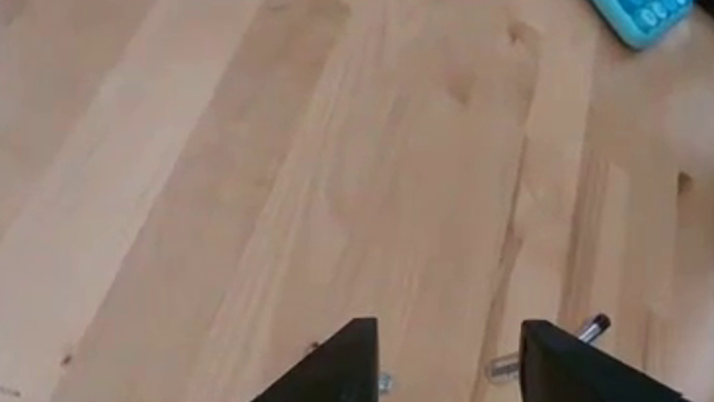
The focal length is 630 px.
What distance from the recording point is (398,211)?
0.357 metres

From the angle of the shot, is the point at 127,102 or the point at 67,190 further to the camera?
the point at 127,102

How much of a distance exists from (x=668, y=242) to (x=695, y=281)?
35 mm

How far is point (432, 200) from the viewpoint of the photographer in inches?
14.60

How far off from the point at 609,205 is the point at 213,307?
28.2 cm

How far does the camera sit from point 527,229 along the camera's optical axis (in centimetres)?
39.2

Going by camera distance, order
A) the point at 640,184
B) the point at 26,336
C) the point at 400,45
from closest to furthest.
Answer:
the point at 26,336 < the point at 400,45 < the point at 640,184

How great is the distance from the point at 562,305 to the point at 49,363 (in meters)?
0.278

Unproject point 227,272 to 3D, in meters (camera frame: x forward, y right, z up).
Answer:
(0.304, -0.061, -0.034)

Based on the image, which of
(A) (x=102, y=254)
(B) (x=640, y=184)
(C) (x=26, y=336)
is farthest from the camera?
(B) (x=640, y=184)

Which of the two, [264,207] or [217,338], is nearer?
[217,338]

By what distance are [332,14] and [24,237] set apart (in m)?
0.216

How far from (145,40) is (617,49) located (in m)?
0.365

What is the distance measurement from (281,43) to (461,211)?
0.142 m

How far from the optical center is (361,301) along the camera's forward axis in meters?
0.326

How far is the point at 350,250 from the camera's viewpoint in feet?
1.100

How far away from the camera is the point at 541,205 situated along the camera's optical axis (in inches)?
15.92

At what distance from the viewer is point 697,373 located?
40.4 centimetres

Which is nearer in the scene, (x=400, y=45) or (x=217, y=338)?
(x=217, y=338)

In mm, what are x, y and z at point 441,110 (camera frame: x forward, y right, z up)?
(401, 54, 57)

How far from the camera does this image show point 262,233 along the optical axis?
0.319 meters

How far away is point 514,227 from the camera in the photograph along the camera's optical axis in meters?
0.388

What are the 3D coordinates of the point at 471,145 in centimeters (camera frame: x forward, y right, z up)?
(40.0, 7.3, 3.5)
